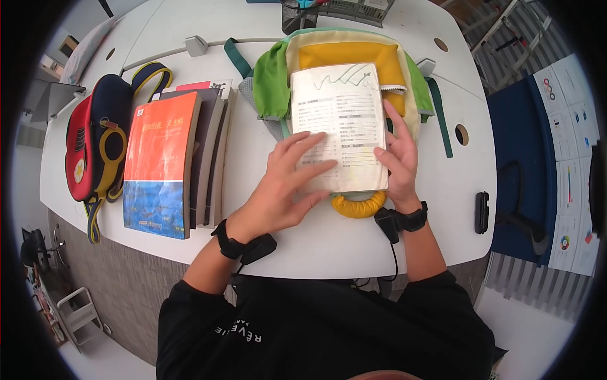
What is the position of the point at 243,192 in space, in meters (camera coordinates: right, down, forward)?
(-0.118, 0.006, 0.331)

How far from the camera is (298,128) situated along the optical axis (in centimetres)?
29.7

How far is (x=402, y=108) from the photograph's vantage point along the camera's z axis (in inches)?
11.64

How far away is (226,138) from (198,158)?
101 mm

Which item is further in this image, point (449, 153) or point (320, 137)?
point (449, 153)

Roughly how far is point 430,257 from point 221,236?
358 mm

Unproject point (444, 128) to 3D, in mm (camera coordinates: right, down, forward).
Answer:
(327, -148, 372)

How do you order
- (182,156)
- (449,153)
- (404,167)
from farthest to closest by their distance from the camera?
1. (449,153)
2. (404,167)
3. (182,156)

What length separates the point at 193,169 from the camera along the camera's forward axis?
238mm

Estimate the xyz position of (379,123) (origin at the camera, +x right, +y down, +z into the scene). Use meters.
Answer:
(0.105, -0.100, 0.269)

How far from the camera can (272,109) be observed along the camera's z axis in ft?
0.970

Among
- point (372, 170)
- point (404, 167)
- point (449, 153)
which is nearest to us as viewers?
point (404, 167)

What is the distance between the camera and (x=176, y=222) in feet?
0.692

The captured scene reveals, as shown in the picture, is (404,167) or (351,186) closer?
(404,167)

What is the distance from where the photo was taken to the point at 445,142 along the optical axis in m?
0.373

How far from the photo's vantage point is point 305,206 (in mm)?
262

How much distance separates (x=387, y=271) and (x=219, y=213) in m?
0.344

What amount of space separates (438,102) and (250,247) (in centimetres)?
51.6

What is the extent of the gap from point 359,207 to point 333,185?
0.065m

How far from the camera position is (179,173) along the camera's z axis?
0.210 metres

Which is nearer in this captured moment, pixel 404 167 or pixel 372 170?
pixel 404 167

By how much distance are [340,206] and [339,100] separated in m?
0.167

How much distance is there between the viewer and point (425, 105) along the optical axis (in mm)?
282
